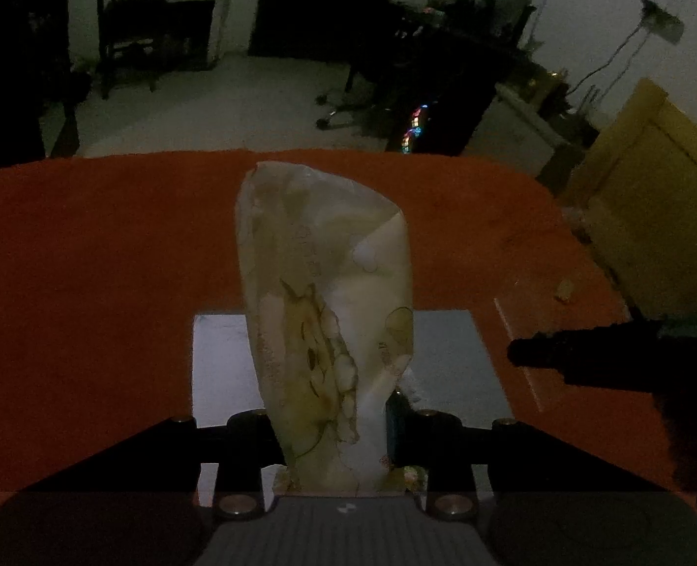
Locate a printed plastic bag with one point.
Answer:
[325,312]

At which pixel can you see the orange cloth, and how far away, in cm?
(79,263), 44.1 cm

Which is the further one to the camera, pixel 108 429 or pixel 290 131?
pixel 290 131

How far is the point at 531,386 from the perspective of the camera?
511 millimetres

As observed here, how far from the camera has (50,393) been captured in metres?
0.319

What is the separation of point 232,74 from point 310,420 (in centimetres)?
268.6

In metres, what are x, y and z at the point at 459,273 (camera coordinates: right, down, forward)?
(0.192, -0.019, 0.625)

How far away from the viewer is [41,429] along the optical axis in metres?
0.290

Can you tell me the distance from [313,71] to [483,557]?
2.988m

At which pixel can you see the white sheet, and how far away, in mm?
(216, 362), 371 mm

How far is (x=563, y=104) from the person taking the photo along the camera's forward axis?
993mm

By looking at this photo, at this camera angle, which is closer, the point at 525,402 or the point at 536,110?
the point at 525,402

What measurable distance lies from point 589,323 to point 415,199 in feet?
1.454

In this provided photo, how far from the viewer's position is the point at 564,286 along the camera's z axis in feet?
2.239

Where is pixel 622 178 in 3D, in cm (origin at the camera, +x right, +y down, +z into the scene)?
(74.8, -30.8, 78.6)

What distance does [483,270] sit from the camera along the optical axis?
0.648 metres

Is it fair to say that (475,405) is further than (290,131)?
No

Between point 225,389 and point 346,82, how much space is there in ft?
8.491

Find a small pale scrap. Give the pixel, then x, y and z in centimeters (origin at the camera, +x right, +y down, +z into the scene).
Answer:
[565, 291], at (44.6, 0.8, 67.3)

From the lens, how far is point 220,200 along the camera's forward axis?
0.589 meters

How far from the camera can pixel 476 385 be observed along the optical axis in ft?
1.426
